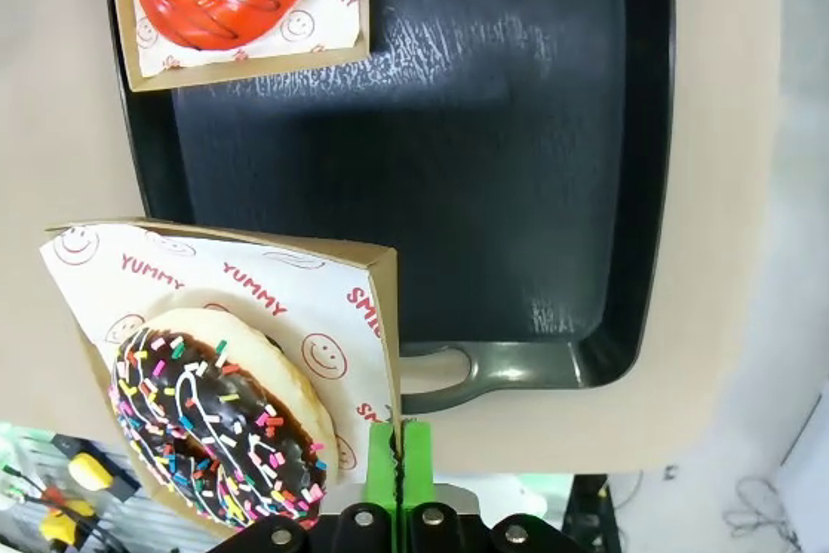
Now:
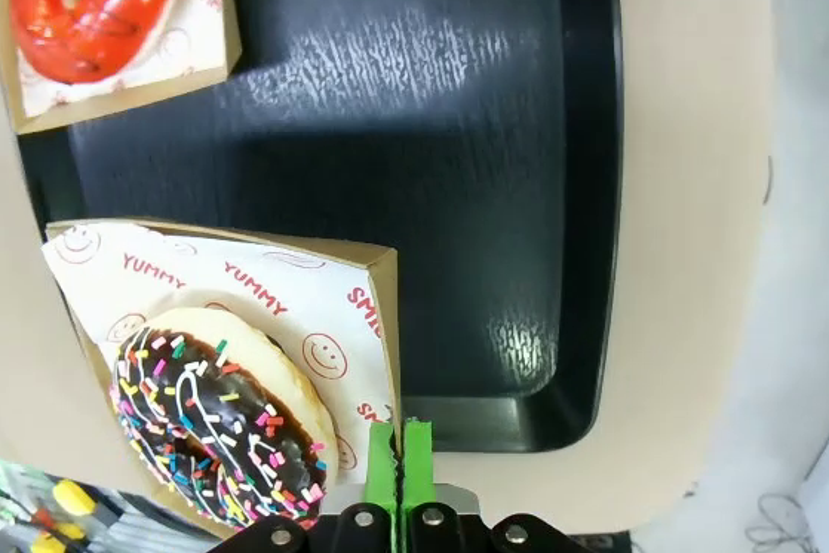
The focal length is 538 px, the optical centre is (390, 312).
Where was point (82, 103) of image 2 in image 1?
[199, 68]
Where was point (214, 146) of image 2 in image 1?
[324, 116]
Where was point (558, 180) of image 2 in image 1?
[613, 161]
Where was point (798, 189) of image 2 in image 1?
[778, 185]
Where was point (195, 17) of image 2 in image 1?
[321, 3]
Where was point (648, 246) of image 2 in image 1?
[678, 218]
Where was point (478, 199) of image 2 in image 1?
[550, 173]
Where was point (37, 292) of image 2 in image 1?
hidden
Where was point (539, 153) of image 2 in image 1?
[600, 139]
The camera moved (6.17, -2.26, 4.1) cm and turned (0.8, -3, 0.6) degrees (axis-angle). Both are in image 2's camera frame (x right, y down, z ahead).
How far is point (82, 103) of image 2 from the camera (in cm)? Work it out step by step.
Same point in image 1: (199, 68)
Lens distortion: too large to triangulate
Depth by eye: about 21.1 cm
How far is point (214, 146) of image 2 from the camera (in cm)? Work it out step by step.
Same point in image 1: (324, 116)
Lens distortion: too large to triangulate
Depth by eye: about 23.8 cm
